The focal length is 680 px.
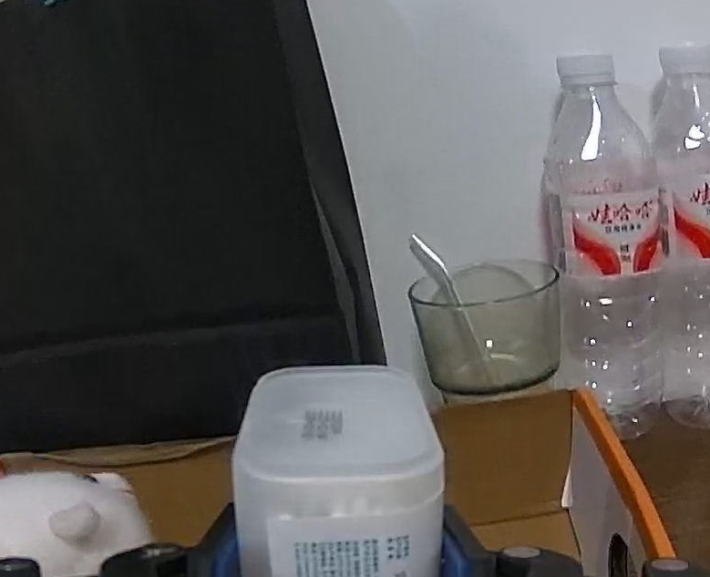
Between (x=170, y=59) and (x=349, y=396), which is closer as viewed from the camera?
(x=349, y=396)

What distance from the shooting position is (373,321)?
0.390m

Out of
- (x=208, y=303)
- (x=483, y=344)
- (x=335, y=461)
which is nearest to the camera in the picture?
(x=335, y=461)

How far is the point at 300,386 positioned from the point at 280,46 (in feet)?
0.633

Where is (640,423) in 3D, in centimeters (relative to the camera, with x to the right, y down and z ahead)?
(17.6, 8.0, 38.6)

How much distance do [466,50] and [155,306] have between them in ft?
0.754

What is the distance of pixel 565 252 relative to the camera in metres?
0.360

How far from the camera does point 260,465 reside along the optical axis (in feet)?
0.338

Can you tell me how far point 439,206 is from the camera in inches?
16.26

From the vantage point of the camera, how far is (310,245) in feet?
0.989

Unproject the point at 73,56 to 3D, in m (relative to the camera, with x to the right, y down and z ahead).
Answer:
(-0.142, -0.121, 0.312)

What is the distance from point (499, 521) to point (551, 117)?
9.24 inches

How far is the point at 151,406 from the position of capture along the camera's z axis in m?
0.343

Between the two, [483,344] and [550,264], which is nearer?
[483,344]

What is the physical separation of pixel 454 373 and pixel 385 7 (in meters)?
0.218

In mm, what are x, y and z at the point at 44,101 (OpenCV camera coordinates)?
(-160, -101, 318)

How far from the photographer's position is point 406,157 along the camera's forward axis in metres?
0.406

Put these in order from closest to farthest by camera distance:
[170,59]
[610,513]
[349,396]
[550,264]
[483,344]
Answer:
1. [349,396]
2. [610,513]
3. [170,59]
4. [483,344]
5. [550,264]

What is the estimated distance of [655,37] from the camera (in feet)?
1.191

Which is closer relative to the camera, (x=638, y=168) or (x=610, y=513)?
(x=610, y=513)

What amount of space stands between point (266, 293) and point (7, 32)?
206 mm

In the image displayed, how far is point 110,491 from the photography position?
0.197 m

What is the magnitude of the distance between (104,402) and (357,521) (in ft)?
0.927
